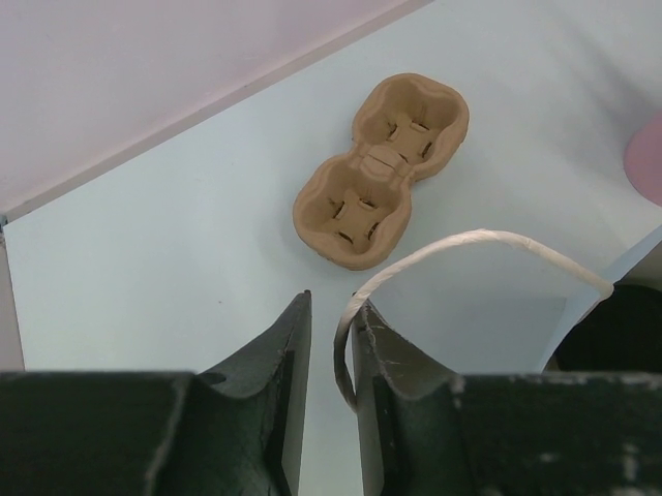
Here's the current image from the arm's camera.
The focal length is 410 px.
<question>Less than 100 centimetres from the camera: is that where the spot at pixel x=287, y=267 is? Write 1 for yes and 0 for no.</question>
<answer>1</answer>
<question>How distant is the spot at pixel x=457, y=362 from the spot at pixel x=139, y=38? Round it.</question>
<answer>47 centimetres</answer>
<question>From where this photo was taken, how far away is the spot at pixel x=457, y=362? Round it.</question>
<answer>39 centimetres</answer>
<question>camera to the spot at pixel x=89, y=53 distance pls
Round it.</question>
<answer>42 centimetres</answer>
